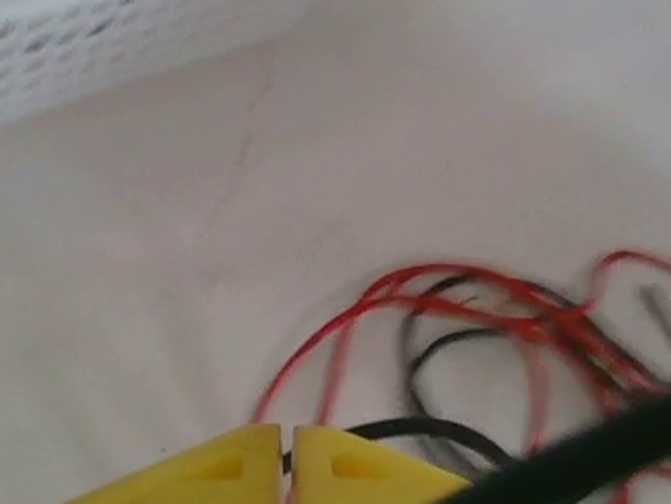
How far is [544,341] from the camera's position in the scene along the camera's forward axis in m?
0.304

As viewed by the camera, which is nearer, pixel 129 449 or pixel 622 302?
pixel 129 449

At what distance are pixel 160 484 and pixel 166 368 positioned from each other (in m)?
0.193

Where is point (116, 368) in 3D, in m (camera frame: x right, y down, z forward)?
(-0.071, 0.037, 0.263)

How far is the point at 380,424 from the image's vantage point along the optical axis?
0.273 metres

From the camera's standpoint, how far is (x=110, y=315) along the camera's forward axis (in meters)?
0.270

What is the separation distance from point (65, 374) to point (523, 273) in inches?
6.72

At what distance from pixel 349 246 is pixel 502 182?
0.075m

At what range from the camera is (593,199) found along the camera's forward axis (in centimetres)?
34.4

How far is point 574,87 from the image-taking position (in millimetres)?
373

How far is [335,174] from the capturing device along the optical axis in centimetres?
31.9

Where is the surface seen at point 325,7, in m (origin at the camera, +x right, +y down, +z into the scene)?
(-0.005, -0.111, 0.362)

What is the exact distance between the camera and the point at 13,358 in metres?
0.256

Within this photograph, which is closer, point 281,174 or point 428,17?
point 281,174

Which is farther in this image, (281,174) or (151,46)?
(281,174)

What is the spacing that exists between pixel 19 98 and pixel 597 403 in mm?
228

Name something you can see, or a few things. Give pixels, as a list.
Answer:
- black cable [643,420]

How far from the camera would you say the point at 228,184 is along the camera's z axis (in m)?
0.305
